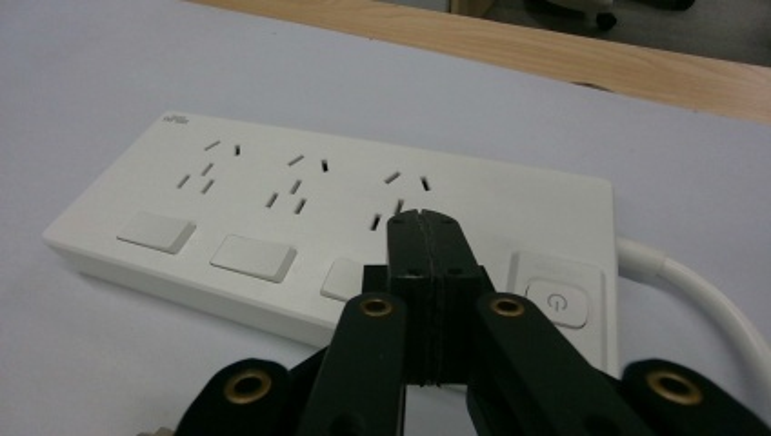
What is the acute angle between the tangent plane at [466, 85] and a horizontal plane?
0°
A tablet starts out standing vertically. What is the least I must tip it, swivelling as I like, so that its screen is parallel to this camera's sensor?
51°
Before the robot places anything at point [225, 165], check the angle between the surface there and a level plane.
1°
